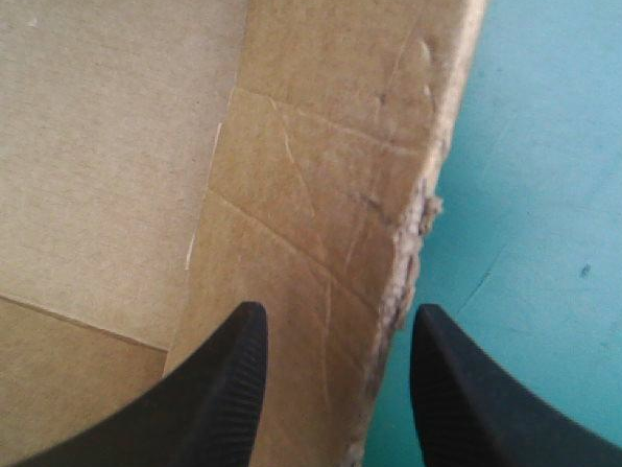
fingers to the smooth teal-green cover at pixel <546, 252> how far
roughly 4.9 inches
